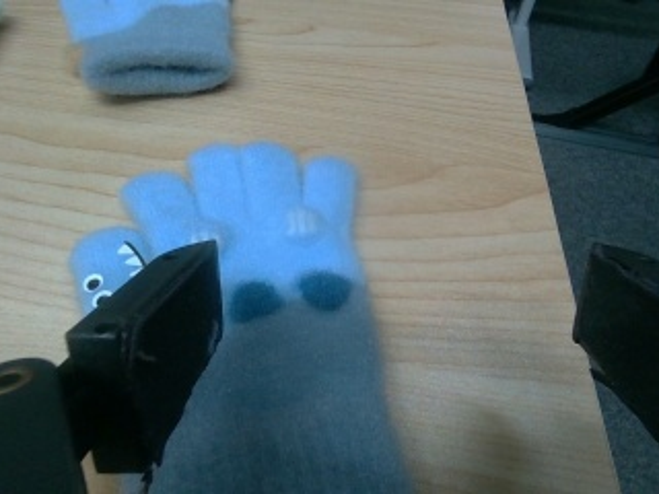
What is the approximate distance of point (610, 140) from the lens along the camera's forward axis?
119.3cm

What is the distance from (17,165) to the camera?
164 mm

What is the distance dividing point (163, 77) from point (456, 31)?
15.8cm

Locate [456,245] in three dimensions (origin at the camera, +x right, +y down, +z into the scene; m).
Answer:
(0.043, 0.000, 0.148)

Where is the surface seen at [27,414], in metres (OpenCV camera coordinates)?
(-0.035, 0.020, 0.054)

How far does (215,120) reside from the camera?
184 mm

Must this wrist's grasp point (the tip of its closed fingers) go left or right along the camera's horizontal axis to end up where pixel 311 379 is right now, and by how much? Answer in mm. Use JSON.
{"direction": "left", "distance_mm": 19}

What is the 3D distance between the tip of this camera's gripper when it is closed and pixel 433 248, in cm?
4.1

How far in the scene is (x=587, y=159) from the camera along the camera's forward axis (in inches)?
44.84

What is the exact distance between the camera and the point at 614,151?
1168 mm

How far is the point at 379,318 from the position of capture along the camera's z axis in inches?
5.16

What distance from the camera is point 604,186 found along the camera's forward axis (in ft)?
3.538

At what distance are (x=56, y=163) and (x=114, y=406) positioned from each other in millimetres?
132

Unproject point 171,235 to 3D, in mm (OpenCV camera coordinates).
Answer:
(-46, -3, 135)

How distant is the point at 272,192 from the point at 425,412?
0.082 m

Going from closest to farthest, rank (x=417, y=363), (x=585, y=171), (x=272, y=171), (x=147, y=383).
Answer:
1. (x=147, y=383)
2. (x=417, y=363)
3. (x=272, y=171)
4. (x=585, y=171)

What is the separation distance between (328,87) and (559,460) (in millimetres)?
167

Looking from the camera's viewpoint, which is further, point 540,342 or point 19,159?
point 19,159

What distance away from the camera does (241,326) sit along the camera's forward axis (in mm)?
104

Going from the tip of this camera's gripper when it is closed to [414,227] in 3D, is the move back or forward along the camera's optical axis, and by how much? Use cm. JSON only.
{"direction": "forward", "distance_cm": 4.1}

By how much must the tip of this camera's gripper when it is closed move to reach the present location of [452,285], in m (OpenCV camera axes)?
(0.024, 0.006, 0.027)

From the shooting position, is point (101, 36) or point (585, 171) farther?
point (585, 171)

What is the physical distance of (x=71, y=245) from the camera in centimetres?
14.2

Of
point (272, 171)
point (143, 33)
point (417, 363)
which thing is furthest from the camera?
point (143, 33)

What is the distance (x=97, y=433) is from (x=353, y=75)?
18.5 centimetres

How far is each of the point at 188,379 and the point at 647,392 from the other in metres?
0.077

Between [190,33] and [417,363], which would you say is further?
[190,33]
